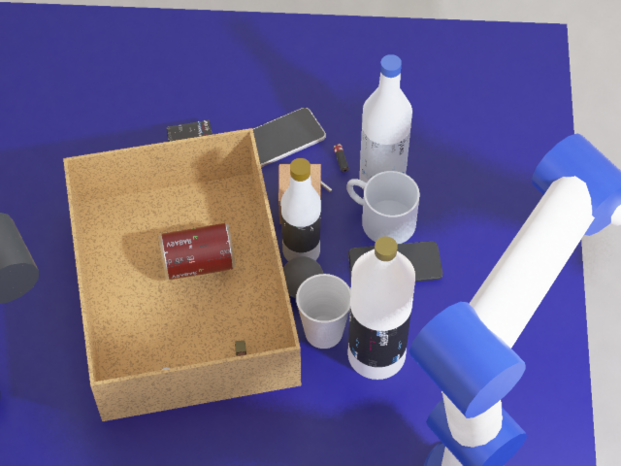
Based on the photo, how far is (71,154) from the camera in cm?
221.5

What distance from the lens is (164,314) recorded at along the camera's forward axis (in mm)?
2048

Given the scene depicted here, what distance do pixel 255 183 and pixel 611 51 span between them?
1457 millimetres

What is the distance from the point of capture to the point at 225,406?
1.967 metres

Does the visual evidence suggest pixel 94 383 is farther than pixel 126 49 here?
No

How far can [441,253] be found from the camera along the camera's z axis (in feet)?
6.919

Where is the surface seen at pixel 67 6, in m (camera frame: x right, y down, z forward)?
(-0.441, -0.411, 2.392)

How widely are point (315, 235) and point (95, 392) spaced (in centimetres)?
41.9

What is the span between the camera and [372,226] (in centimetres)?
209.2

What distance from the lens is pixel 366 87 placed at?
229.0cm

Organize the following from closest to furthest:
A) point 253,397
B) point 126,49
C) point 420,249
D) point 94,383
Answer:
point 94,383 → point 253,397 → point 420,249 → point 126,49

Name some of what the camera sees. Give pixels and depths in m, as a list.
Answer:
- bottle (301, 214): 1.976 m
- phone (287, 135): 2.225 m

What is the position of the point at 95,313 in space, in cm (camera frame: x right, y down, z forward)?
(-33.4, 12.4, 204.9)

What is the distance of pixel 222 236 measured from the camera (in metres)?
2.037

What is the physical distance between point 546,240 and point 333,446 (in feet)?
1.715

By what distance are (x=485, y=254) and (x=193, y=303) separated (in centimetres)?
47.1

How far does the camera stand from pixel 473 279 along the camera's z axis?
6.836ft

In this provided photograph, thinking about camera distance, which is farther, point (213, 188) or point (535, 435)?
point (213, 188)
